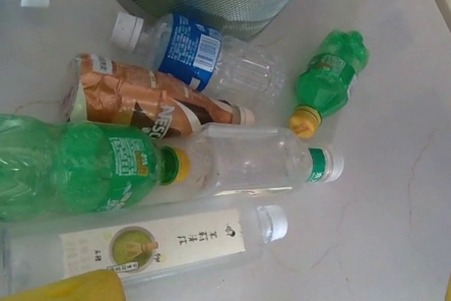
<question>After exchanging the positions of the white-labelled bottle near x=151, y=242 and the green bottle near x=323, y=87, would the camera see the green bottle near x=323, y=87 as the nearer of the two?</question>
<answer>Yes.</answer>
<question>From the viewpoint of someone looking back toward the camera, is the white-labelled bottle near x=151, y=242 on their left or right?</question>
<answer>Right.</answer>
<question>After rotating the image 180 degrees, does the white-labelled bottle near x=151, y=242 appear to the left of the green bottle near x=323, y=87?</question>
<answer>No.</answer>
<question>If you rotated this photo by 180 degrees, would the white-labelled bottle near x=151, y=242 be the lower of the two, compared with the green bottle near x=323, y=87?</question>
<answer>No.</answer>
